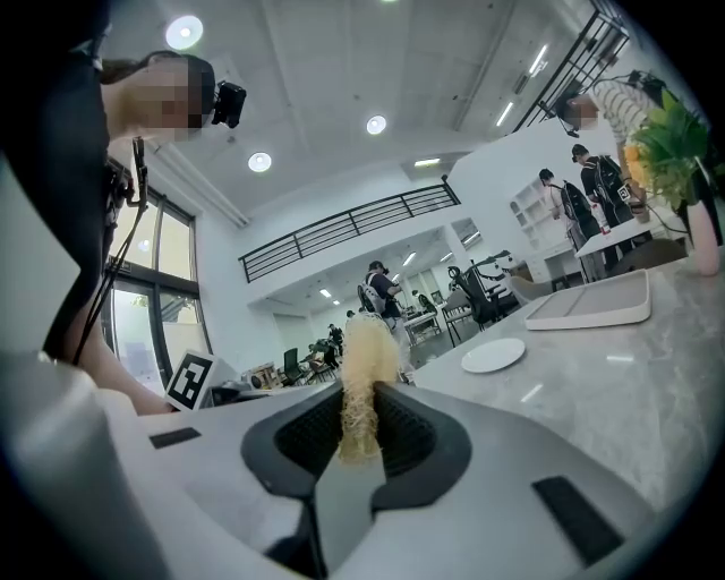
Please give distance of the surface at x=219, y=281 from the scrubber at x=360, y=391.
Straight line: 3.90 m.
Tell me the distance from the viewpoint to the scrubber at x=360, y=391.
Looks like 0.10 m.
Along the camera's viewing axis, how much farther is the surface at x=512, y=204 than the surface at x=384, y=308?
My estimate is 0.59 m.
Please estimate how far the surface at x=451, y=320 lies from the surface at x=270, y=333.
4.03 m
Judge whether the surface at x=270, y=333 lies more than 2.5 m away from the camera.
Yes
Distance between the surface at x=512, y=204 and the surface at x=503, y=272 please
Estimated: 1.38 m.
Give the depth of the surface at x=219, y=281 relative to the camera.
That's 2.80 m.
